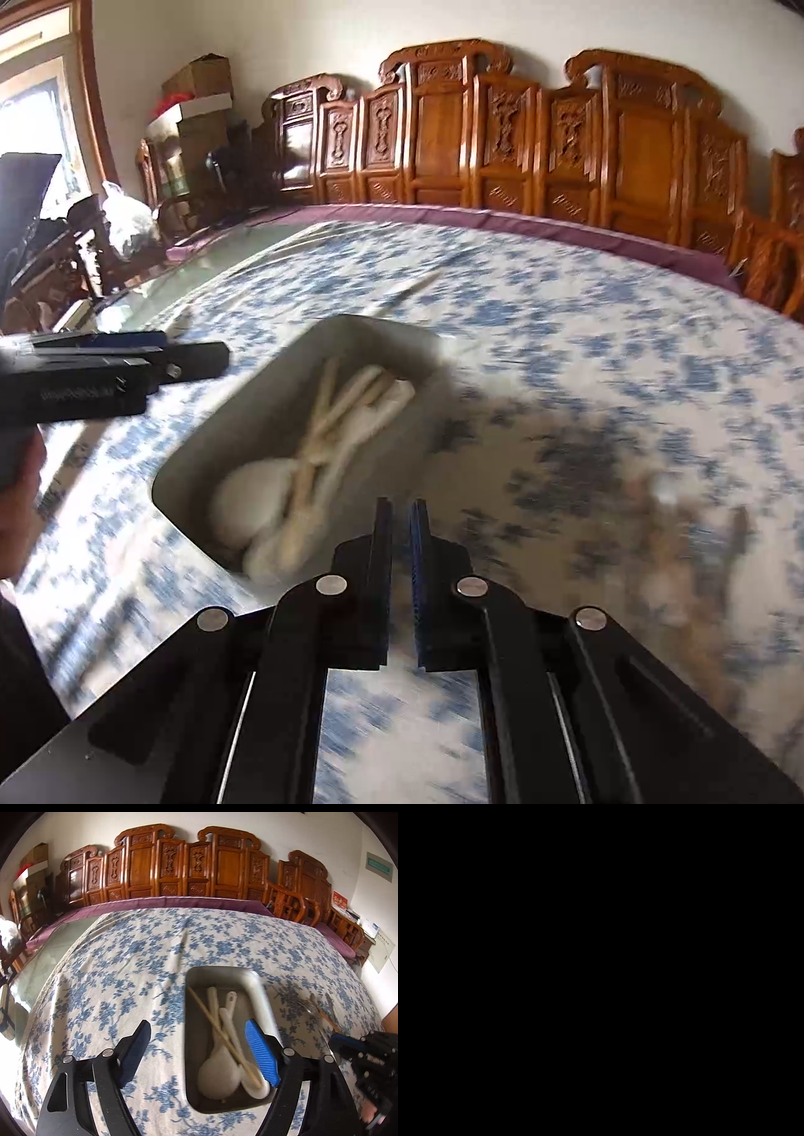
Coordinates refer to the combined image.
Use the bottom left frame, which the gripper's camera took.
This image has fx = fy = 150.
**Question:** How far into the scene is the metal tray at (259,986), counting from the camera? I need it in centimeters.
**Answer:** It's about 23.5 cm away.

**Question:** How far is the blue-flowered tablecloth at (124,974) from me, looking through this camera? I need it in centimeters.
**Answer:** 30.1 cm, roughly.

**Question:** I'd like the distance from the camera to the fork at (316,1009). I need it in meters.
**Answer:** That's 0.265 m.

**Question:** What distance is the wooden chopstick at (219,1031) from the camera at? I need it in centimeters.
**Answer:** It's about 21.1 cm away.

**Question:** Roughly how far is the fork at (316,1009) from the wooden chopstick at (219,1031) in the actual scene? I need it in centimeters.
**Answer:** I'd say 24.0 cm.

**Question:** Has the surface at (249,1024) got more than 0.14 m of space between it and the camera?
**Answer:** Nope

